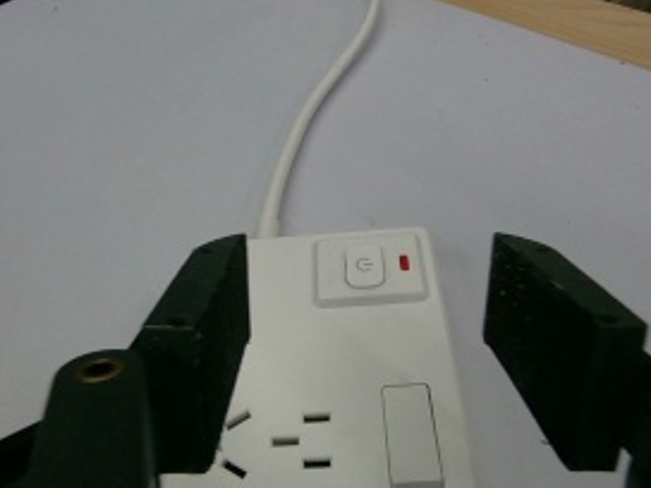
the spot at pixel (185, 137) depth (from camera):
27.8 centimetres
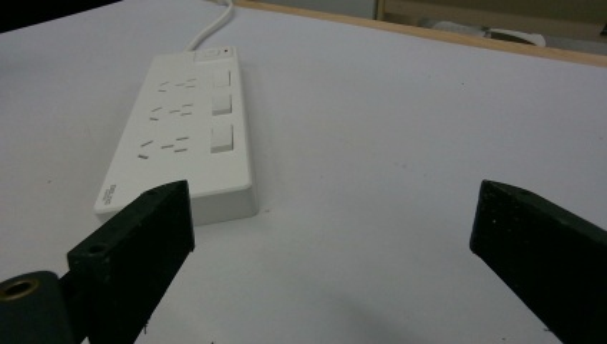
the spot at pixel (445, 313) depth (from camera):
13.9 centimetres
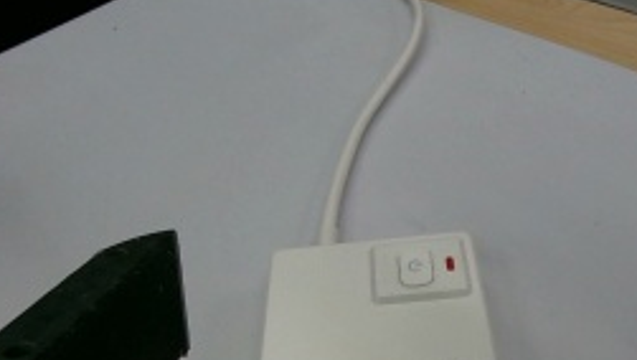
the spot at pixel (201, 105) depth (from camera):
37.1 centimetres
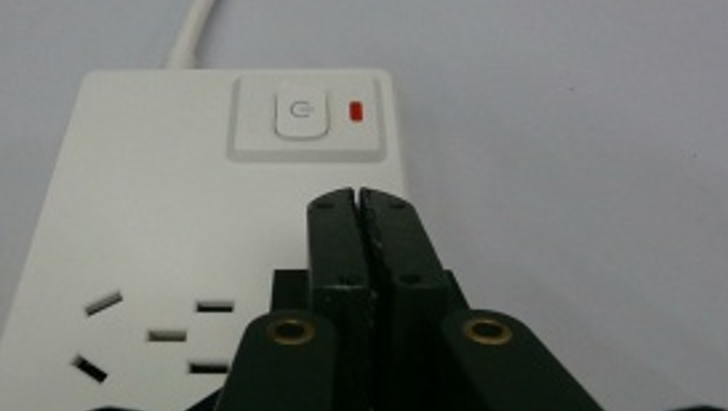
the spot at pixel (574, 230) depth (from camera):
16.2 centimetres
